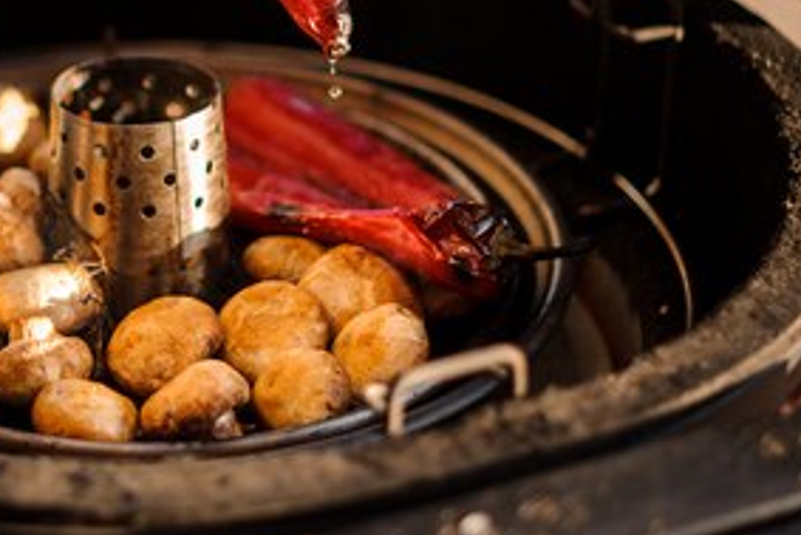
how far the spot at (125,256) from the perforated metal cylinder at pixel (142,171)
Answer: ~0.04 m
how far the spot at (188,162) from the spot at (273,394)
Answer: ~0.11 m
The perforated metal cylinder — depth?
Answer: ~1.21 m
Estimate the camera's range to the spot at (188,162).
Answer: ~1.22 m
how far away is the spot at (125,256) from the camera in this shot
Answer: ~1.24 m
